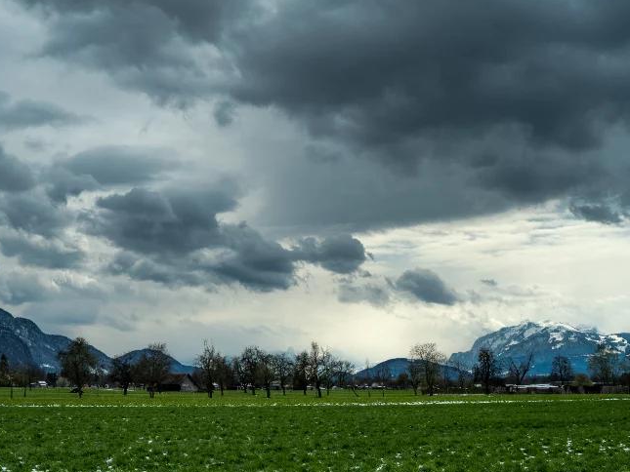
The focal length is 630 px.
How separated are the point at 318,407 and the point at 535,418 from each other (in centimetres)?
2441

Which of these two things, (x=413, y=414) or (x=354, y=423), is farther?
(x=413, y=414)

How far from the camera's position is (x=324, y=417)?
159ft

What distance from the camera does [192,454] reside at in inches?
1054

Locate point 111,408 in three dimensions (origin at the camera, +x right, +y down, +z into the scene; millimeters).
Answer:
(-20035, 17095, 60107)

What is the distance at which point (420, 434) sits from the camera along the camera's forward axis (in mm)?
36252

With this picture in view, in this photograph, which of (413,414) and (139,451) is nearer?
(139,451)

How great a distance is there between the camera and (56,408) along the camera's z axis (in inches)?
2282

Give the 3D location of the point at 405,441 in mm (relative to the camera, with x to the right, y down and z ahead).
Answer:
(4463, 10538, 33094)

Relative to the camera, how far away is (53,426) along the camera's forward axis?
37.7 m

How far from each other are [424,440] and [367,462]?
875cm

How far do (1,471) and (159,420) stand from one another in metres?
23.2

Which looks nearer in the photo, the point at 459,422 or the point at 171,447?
the point at 171,447

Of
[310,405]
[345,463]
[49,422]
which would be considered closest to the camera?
[345,463]

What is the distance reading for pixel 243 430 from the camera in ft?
124

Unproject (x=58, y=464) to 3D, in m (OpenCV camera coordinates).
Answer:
(-9.80, 8.79, 23.02)

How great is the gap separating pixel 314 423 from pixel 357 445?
1206cm

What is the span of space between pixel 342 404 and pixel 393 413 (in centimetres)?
2378

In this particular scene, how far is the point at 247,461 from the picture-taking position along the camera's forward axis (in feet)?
83.3

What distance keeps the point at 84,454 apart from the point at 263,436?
1115 cm

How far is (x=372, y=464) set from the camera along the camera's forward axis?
25171mm

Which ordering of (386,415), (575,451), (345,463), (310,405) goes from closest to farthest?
(345,463) < (575,451) < (386,415) < (310,405)

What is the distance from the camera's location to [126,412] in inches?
2116
